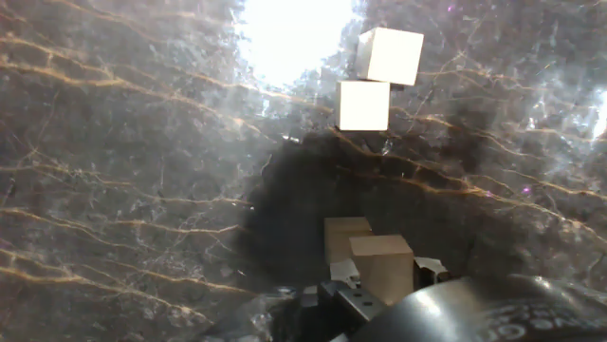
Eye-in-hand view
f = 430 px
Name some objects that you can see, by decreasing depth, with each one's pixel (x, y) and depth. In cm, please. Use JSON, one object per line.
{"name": "white cube", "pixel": [362, 105], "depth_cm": 25.5}
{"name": "white cube", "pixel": [383, 54], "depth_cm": 25.0}

